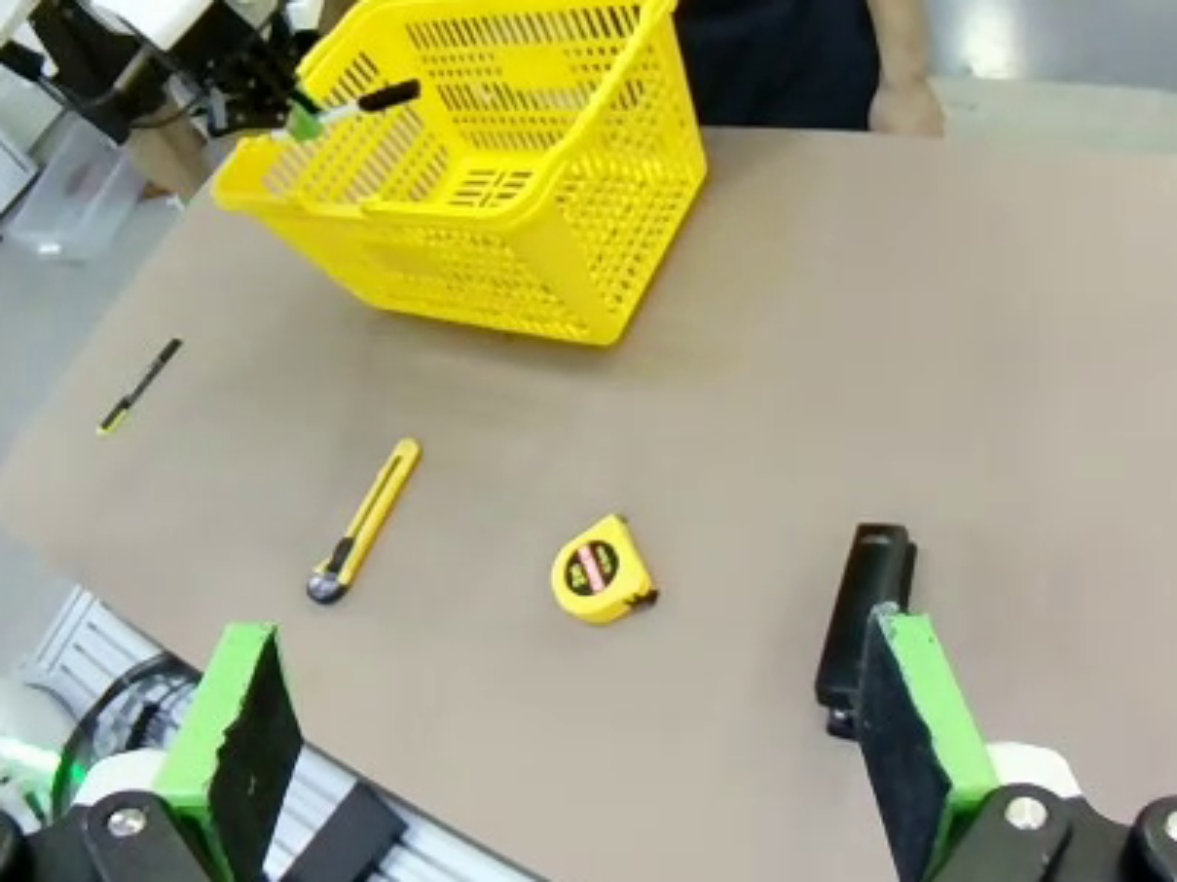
**How far is the tape measure from where the picture was taken?
a) 130.6 centimeters
b) 65.2 centimeters
c) 261.7 centimeters**
b) 65.2 centimeters

**What would you say the width of the tape measure is?
a) 3.8 centimeters
b) 5.6 centimeters**
b) 5.6 centimeters

**Judging from the image, how far is the tape measure at (600, 576) from the yellow basket at (521, 217)?
a) 22.8 centimeters
b) 36.9 centimeters**
a) 22.8 centimeters

